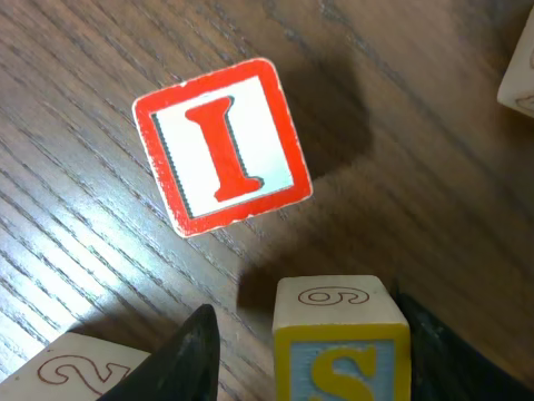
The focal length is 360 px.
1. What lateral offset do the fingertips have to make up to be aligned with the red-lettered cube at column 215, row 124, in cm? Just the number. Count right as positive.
-1.5
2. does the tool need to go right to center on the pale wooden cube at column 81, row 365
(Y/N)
N
